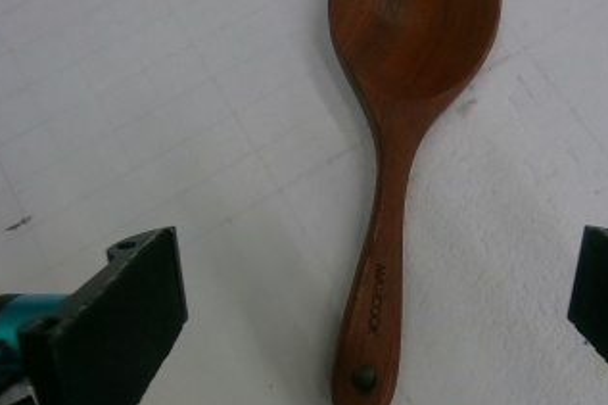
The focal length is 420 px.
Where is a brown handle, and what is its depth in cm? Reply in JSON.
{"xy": [367, 356], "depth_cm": 14.7}
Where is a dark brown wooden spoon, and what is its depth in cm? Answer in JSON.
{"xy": [411, 41], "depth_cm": 17.1}
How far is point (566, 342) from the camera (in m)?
0.159
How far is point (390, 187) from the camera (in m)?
0.159
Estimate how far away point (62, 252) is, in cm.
16.5
